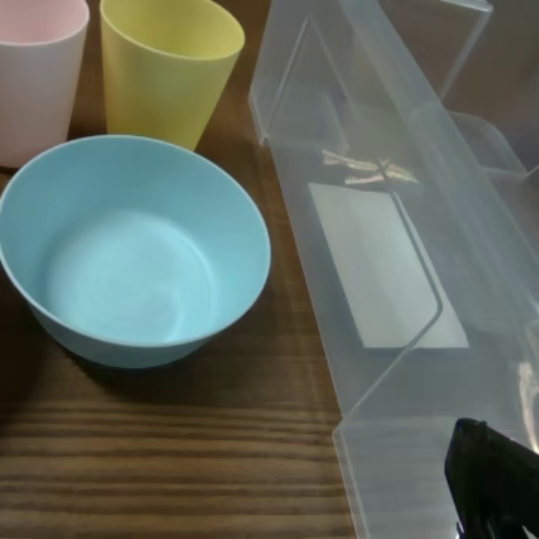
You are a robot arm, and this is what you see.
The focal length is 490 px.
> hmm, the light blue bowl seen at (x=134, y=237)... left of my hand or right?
Left.
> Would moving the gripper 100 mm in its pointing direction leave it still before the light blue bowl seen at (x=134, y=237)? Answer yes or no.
Yes.
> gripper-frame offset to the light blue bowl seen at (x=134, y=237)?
Left 45 mm; down 29 mm; forward 176 mm.
